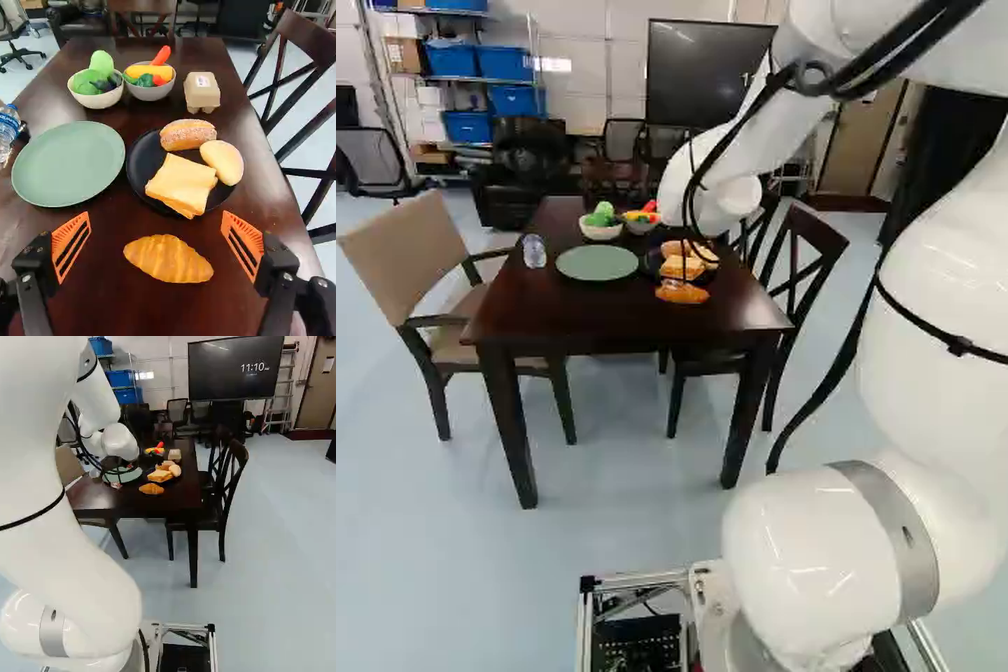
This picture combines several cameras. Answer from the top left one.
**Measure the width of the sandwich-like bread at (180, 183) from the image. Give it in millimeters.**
107

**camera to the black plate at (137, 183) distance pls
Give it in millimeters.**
358

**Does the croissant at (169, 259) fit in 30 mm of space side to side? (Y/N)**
N

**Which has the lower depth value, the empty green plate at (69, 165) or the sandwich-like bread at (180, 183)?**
sandwich-like bread

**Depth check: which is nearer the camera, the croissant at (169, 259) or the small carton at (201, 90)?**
croissant

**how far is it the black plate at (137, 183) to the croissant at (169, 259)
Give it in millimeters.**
165

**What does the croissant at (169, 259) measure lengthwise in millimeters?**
121

